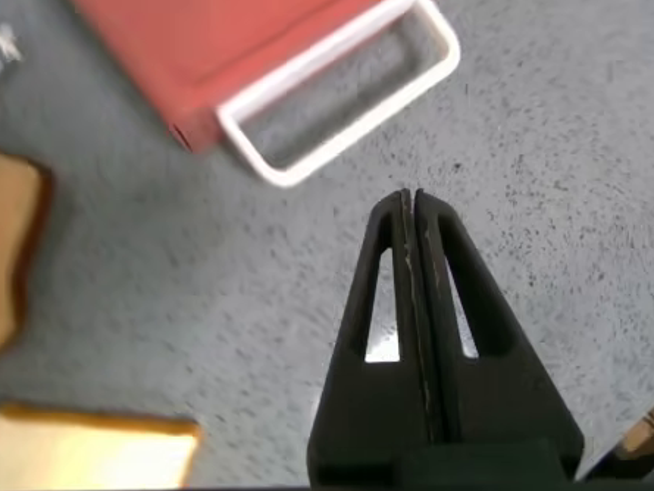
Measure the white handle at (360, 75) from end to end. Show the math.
Real span ≈ 14.9 cm
Edge pixels: (243, 154), (446, 19)
Span in the image = √((446 - 243)² + (154 - 19)²) = 244 px
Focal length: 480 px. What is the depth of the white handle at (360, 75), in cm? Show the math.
Depth = focal length × real span / span in the image = 480 × 14.9 / 244 = 29.3 cm
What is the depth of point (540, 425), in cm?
6.9
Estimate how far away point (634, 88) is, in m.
0.377
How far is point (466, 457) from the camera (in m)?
0.062
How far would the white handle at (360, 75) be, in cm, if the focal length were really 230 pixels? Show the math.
Depth = focal length × real span / span in the image = 230 × 14.9 / 244 = 14.0 cm
